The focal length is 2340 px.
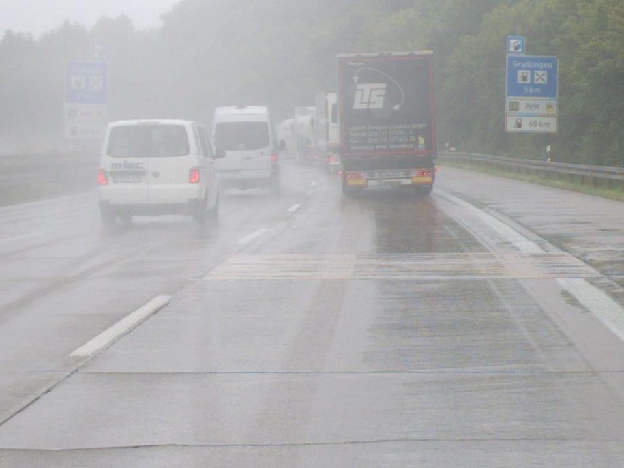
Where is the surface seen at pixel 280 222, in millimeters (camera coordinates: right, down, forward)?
(-839, -323, 62353)

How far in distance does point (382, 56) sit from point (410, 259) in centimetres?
542

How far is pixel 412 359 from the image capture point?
62.3m

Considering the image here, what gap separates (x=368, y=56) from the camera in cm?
6202

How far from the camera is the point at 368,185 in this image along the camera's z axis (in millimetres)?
62379

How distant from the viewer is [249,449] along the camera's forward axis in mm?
11395

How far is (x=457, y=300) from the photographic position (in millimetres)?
62376

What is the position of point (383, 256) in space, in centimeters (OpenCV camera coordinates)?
(190, 59, 6240)

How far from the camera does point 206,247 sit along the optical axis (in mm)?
40082

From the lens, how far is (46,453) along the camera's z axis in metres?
11.2

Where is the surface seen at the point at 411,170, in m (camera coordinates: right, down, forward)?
(2.66, -1.68, 62.46)

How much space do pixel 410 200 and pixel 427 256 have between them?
1.54m

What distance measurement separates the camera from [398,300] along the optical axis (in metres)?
62.3

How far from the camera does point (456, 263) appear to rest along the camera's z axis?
6237 cm

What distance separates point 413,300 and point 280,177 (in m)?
6.34
